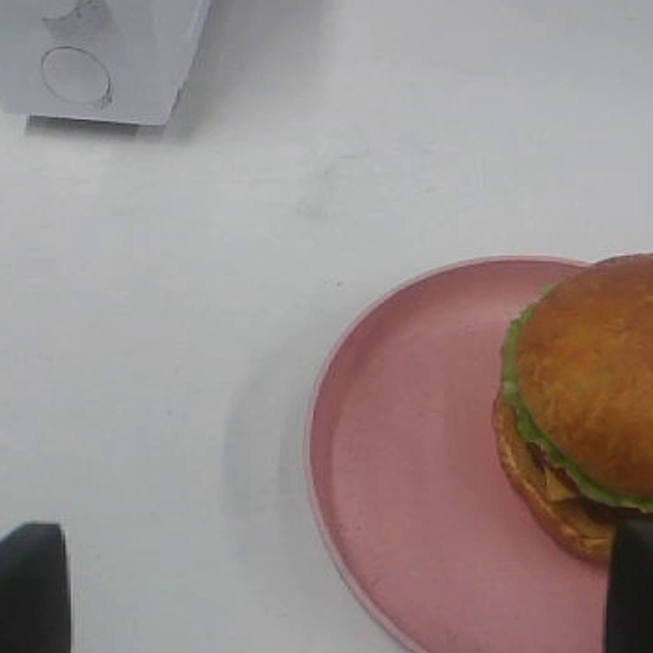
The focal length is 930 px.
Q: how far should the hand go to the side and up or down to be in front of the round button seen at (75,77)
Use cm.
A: Left 13.1 centimeters, up 2.8 centimeters.
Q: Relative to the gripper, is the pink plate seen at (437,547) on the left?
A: No.
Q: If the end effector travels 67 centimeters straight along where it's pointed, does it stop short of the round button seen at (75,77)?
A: No.
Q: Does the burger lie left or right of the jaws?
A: Right.
